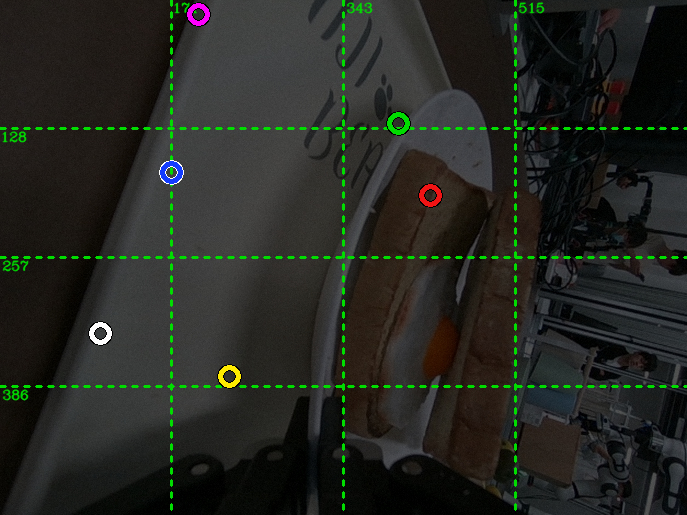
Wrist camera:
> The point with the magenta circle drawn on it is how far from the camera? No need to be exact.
about 4 in
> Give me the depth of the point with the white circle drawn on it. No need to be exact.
about 4 in
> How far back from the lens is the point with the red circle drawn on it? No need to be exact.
about 7 in
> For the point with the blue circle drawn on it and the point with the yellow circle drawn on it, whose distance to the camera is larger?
the point with the yellow circle drawn on it
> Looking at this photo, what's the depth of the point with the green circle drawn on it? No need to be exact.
about 9 in
